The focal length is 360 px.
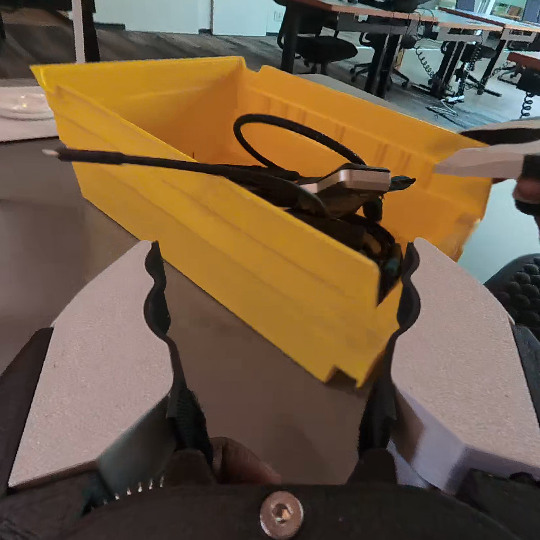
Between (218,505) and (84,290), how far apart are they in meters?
0.071

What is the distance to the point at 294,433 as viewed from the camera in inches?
7.45

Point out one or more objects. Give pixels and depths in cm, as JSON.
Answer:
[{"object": "white plate", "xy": [17, 105], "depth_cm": 43.0}, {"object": "yellow bin", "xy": [227, 245], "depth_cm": 20.5}]

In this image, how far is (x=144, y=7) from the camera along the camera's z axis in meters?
4.123

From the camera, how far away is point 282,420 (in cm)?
19.4

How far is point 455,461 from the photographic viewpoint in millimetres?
59

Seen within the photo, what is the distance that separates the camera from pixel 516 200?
0.245m

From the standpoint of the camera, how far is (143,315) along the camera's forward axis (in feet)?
0.299

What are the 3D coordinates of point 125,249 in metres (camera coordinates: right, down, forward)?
(-0.109, -0.015, 0.281)

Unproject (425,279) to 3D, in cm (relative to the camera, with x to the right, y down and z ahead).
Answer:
(4.4, 0.3, 10.0)

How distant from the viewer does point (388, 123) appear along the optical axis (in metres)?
0.306

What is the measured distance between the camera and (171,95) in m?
0.337

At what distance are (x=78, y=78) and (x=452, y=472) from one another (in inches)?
12.63

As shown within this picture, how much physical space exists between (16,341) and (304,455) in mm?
170

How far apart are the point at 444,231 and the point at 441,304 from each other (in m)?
0.239
